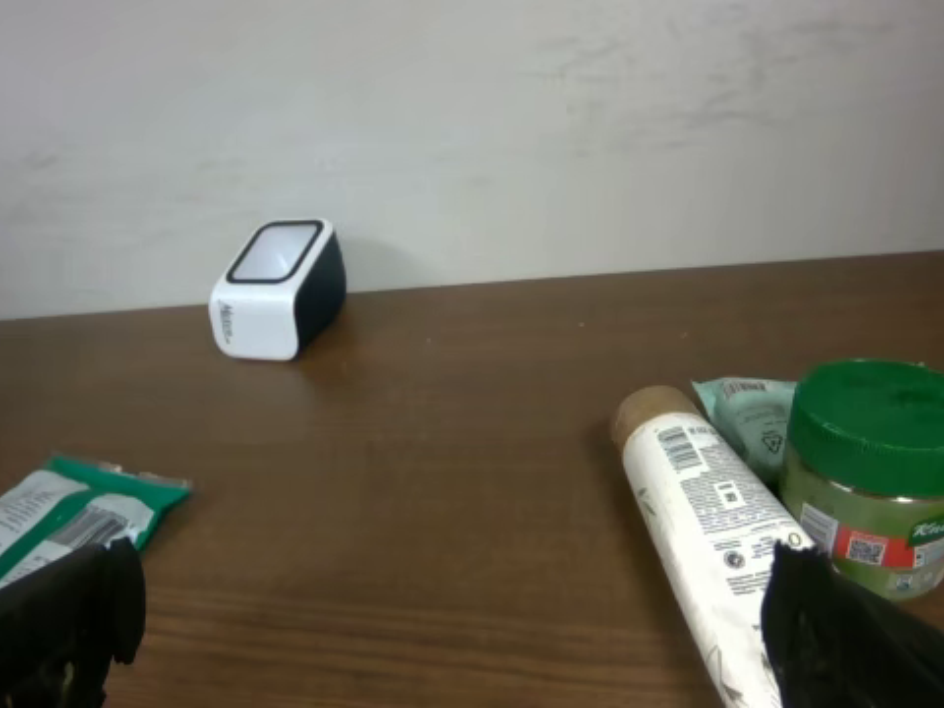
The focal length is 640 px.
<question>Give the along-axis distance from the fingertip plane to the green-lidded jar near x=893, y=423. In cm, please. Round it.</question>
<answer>Roughly 14cm.</answer>
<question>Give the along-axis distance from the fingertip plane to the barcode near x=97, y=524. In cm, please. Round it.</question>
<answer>Roughly 23cm.</answer>
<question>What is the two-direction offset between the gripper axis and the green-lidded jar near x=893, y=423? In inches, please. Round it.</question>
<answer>7in to the right, 2in down.</answer>
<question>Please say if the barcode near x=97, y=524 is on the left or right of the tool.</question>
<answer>Left.</answer>
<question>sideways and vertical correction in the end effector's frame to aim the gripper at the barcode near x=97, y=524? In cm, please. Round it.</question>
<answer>20cm to the left, 18cm down.</answer>
